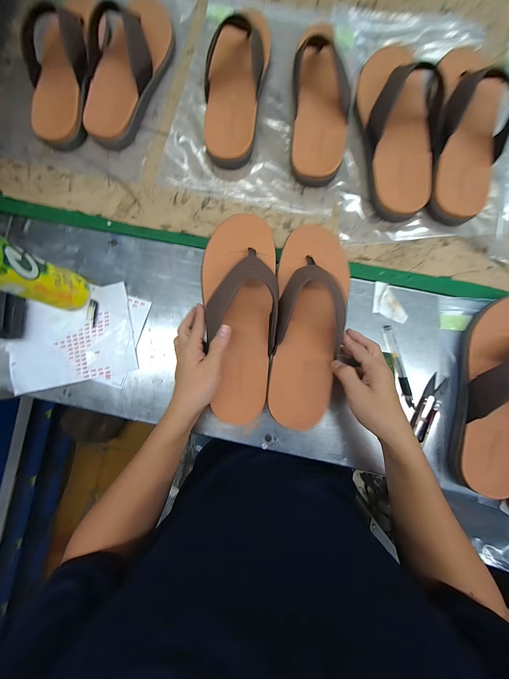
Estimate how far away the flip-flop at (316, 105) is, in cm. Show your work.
Edges: (323, 24), (318, 187)
Physical size: about 26.9 cm
Apparent size = sqrt((323 - 318)^2 + (187 - 24)^2) = 163 px
Focal length: about 230 px
Distance from the camera = focal length * physical size / apparent size = 230 * 26.9 / 163 = 38.0 cm
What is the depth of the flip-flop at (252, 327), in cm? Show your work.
Edges: (235, 214), (248, 423)
Physical size: about 30.1 cm
Apparent size = sqrt((248 - 235)^2 + (423 - 214)^2) = 209 px
Distance from the camera = focal length * physical size / apparent size = 230 * 30.1 / 209 = 33.1 cm
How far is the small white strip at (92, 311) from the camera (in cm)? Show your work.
Edges: (94, 299), (92, 327)
Physical size: about 4.6 cm
Apparent size = sqrt((94 - 92)^2 + (327 - 299)^2) = 28 px
Distance from the camera = focal length * physical size / apparent size = 230 * 4.6 / 28 = 37.8 cm
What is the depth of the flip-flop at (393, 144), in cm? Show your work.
Edges: (404, 46), (382, 219)
Physical size: about 28.2 cm
Apparent size = sqrt((404 - 382)^2 + (219 - 46)^2) = 174 px
Distance from the camera = focal length * physical size / apparent size = 230 * 28.2 / 174 = 37.3 cm
